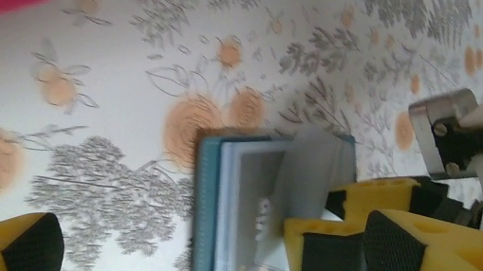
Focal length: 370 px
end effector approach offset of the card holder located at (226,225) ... 8.4 cm
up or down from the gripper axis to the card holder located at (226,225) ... down
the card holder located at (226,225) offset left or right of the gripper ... 1.0 cm right
